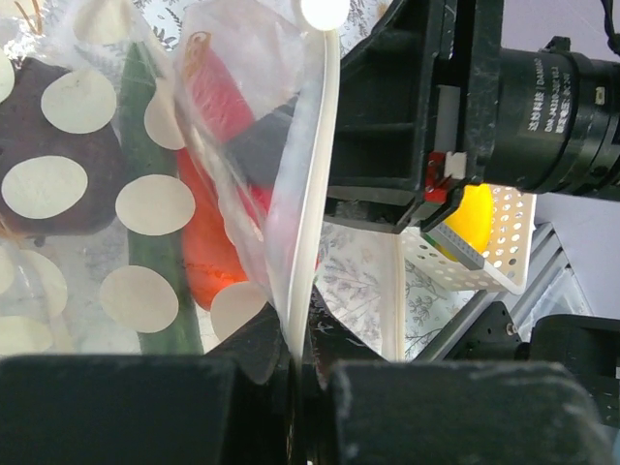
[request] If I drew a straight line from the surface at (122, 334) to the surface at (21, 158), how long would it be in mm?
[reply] 123
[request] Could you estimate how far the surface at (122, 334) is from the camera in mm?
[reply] 245
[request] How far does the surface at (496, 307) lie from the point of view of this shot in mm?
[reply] 496
